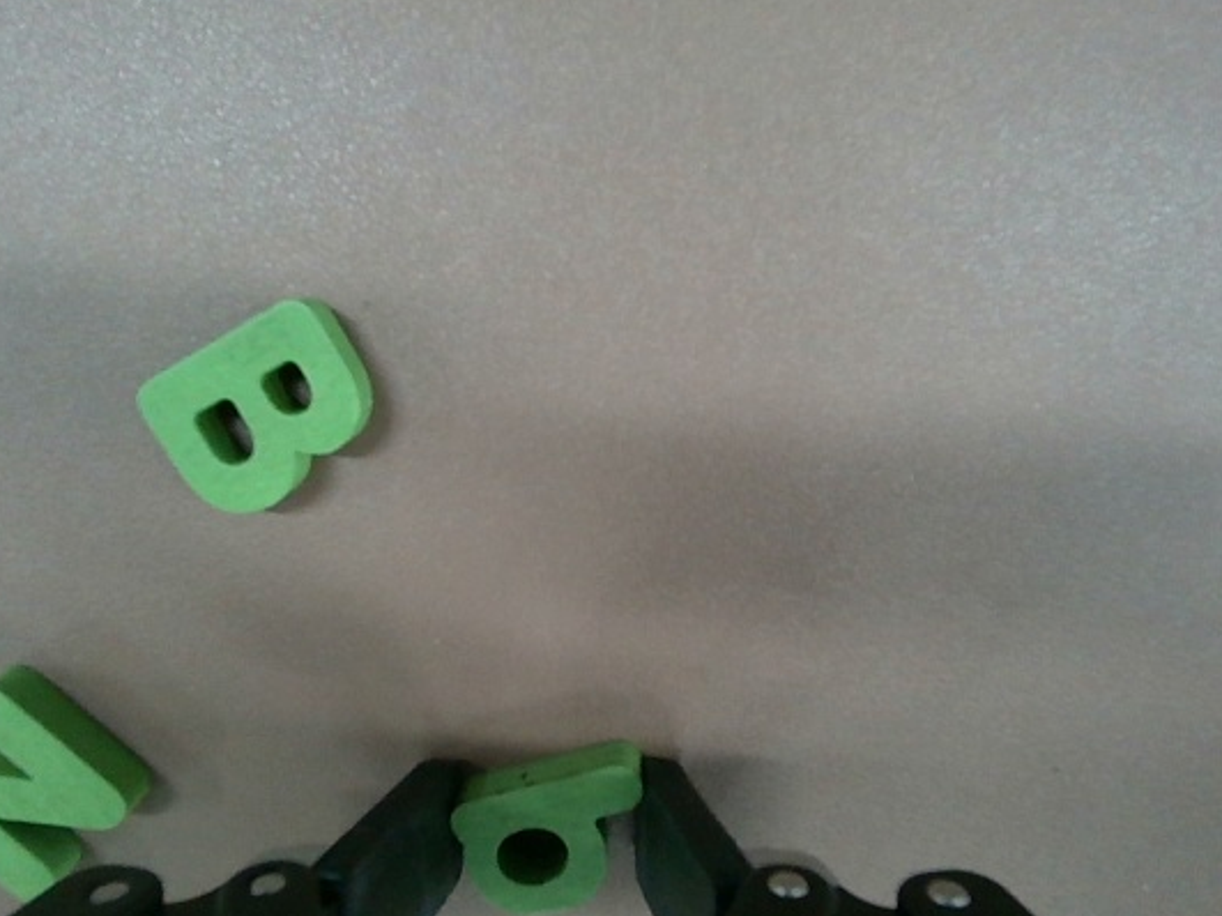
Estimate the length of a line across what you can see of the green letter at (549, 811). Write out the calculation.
Actual size ≈ 2.5 cm
Edges: (538, 761), (570, 904)
Size in pixels = √((570 − 538)² + (904 − 761)²) = 147 px
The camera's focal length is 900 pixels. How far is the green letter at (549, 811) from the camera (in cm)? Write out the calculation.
Distance = focal length × actual size ÷ size in pixels = 900 × 2.5 ÷ 147 = 15.3 cm
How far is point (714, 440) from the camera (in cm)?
13.9
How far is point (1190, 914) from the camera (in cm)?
15.5
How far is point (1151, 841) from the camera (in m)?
0.152
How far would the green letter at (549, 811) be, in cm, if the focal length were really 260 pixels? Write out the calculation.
Distance = focal length × actual size ÷ size in pixels = 260 × 2.5 ÷ 147 = 4.4 cm
